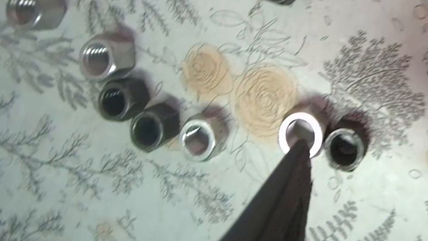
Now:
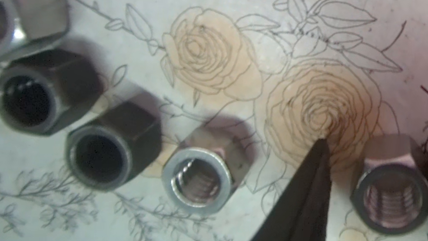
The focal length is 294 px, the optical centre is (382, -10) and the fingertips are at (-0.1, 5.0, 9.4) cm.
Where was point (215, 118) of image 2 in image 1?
[208, 107]
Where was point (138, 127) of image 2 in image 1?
[167, 112]
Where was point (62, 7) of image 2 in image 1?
[132, 53]
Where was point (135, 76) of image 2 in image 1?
[167, 87]
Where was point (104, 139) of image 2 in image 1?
[149, 119]
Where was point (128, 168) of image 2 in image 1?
[161, 134]
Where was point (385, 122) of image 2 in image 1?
[301, 97]
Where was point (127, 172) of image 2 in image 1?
[160, 137]
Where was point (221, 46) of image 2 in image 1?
[211, 64]
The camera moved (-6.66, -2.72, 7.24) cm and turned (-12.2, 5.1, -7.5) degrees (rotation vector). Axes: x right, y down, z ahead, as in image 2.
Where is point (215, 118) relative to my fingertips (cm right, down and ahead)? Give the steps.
Same point in image 1: (208, 107)
Lens distortion: small
Without the rotation = (208, 107) rotated by (12.2, -5.1, 7.5) degrees = (171, 19)
Shift in y = 19 − 118 = -99 px
Pixels from centre = 19 − (-10) = 29 px
Depth = (focal length × move down − pixels from centre × move ahead) ÷ shift = (294 × (-2.72) − 29 × 7.24) ÷ (-99) = (-799.68 − 209.96) ÷ (-99) = -1009.64 ÷ (-99) = 10.2 cm
Right of the camera ≈ -5.8 cm
Down from the camera ≈ 4.2 cm
From the fingertips = (right, down, depth) − fingertips = (-5.8, 4.2, 10.2) − (-0.1, 5.0, 9.4) = (-5.7, -0.8, 0.8) cm
Is that point where the fingertips would close? no
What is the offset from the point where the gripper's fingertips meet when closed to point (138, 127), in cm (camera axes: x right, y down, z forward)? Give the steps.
Same point in image 1: (167, 112)
Lens distortion: small
Without the rotation = (167, 112) rotated by (12.2, -5.1, 7.5) degrees = (127, 19)
Shift in y = 19 − 127 = -108 px
Pixels from centre = 19 − (-10) = 29 px
Depth = (focal length × move down − pixels from centre × move ahead) ÷ shift = (294 × (-2.72) − 29 × 7.24) ÷ (-108) = (-799.68 − 209.96) ÷ (-108) = -1009.64 ÷ (-108) = 9.3 cm
Right of the camera ≈ -7.8 cm
Down from the camera ≈ 4.1 cm
From the fingertips = (right, down, depth) − fingertips = (-7.8, 4.1, 9.3) − (-0.1, 5.0, 9.4) = (-7.7, -0.9, -0.1) cm
Is that point where the fingertips would close? no
